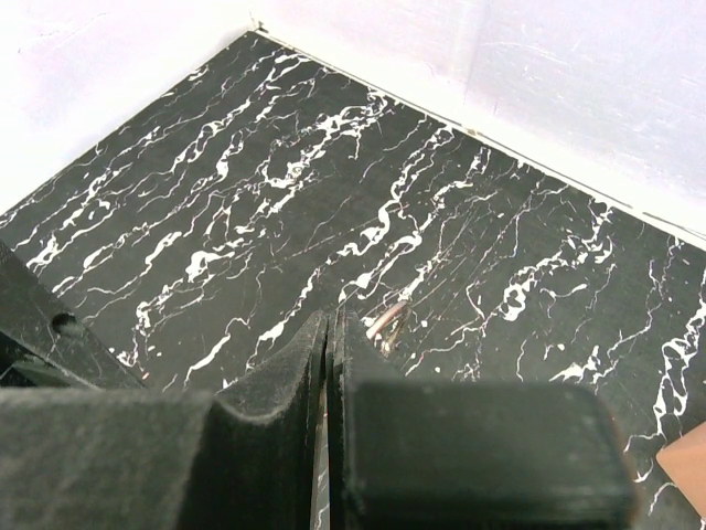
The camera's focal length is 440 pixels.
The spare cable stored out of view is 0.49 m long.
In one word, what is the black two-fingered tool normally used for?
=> Gripping
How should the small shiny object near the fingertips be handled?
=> Pinch it gently between the fingertips, keeping them just above the surface.
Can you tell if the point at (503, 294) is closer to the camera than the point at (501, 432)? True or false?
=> false
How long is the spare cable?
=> 0.49 m
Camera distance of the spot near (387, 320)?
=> Approximately 17.3 inches.
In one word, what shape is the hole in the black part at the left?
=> Round
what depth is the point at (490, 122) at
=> 22.2 inches or so.
